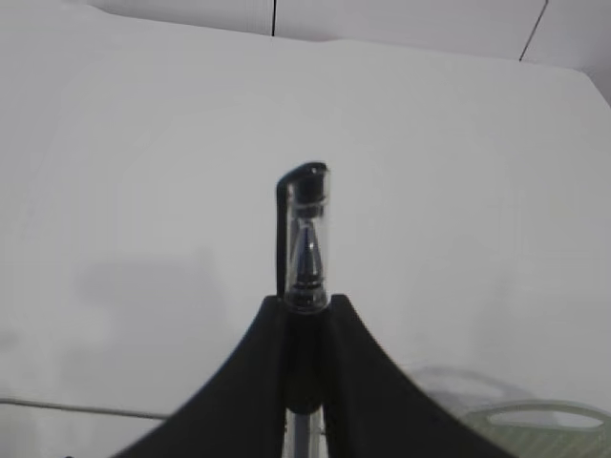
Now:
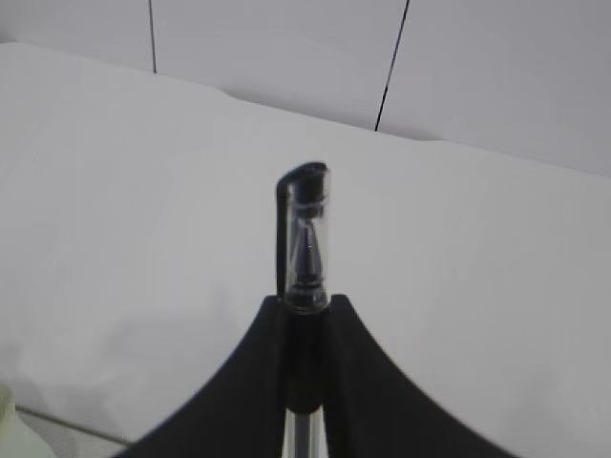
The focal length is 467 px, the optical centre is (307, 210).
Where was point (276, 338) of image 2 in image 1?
on the gripper
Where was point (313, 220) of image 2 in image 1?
moved
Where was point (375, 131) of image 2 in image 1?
[272, 36]
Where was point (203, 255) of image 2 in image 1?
[87, 193]
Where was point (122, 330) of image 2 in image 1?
[2, 284]
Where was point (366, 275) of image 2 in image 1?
[266, 189]
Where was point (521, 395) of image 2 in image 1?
[417, 280]
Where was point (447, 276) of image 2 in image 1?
[347, 179]
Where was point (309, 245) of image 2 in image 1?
moved
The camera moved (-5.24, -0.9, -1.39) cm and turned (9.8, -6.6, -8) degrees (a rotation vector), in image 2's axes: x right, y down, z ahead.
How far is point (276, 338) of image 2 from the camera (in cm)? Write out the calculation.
Match in image 1: it moves with the camera, so can't triangulate
Estimated depth: about 9.3 cm
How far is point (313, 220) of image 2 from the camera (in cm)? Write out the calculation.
Match in image 1: it moved, so can't triangulate
Estimated depth: about 10.6 cm
